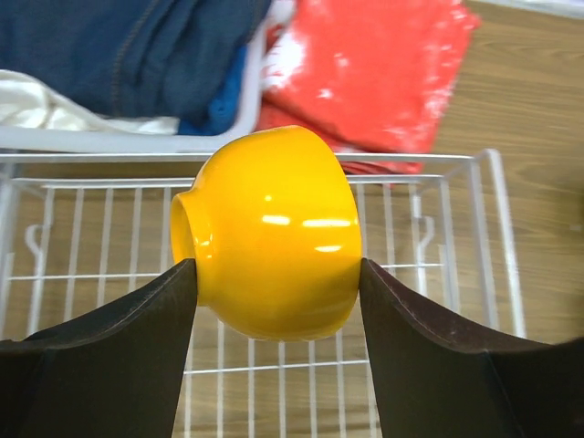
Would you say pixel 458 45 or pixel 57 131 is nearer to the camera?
pixel 57 131

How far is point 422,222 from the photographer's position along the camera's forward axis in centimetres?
39.9

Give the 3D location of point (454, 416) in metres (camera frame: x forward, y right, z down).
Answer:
(0.063, 0.029, 0.035)

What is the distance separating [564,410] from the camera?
0.129 feet

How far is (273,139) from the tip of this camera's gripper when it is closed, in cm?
5.5

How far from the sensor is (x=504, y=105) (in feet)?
1.44

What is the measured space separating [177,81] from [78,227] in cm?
18.9

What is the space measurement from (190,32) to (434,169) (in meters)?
0.29

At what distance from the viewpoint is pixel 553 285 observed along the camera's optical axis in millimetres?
400

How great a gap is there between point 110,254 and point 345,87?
0.30 m

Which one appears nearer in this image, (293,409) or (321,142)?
(321,142)

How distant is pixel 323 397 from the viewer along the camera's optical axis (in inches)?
13.86

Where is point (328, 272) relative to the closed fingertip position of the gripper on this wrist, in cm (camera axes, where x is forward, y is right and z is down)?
(-1.4, 1.9, 0.0)

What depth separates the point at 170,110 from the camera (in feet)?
0.96

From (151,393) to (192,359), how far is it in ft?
0.89

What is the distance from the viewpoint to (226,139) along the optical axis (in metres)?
0.28

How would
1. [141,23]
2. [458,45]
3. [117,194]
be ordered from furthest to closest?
1. [458,45]
2. [117,194]
3. [141,23]

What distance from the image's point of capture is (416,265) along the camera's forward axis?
1.248ft

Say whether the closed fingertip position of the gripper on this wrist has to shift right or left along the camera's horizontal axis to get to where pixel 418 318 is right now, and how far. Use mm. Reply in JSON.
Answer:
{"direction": "right", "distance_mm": 36}

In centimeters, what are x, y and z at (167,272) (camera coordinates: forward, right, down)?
(12.7, -4.5, 1.7)

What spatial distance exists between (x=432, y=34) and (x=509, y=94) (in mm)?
135

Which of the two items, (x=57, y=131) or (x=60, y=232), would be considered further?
(x=60, y=232)

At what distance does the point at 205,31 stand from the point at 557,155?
42.8 centimetres

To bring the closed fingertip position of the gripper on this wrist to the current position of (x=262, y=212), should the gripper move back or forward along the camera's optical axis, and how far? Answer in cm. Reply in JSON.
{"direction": "back", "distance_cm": 1.8}

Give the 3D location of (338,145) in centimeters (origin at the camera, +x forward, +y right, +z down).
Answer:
(37.7, 4.6, -8.2)

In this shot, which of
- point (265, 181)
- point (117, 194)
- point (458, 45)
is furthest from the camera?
point (458, 45)

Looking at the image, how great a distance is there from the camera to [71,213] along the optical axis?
363mm
